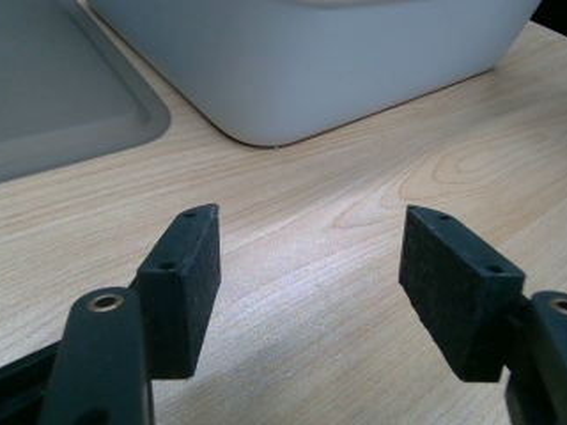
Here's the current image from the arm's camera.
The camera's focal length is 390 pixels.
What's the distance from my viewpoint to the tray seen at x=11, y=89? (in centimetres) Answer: 19.3 centimetres, roughly.
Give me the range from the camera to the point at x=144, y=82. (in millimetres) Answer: Looks like 223 millimetres.
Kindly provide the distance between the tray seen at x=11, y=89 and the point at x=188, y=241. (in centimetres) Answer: ~18.1 centimetres
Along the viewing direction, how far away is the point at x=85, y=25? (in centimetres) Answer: Looks like 25.6 centimetres.
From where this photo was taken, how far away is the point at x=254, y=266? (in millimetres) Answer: The point at x=254, y=266 sits about 149 millimetres away.
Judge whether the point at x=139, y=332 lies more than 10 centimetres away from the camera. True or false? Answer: False
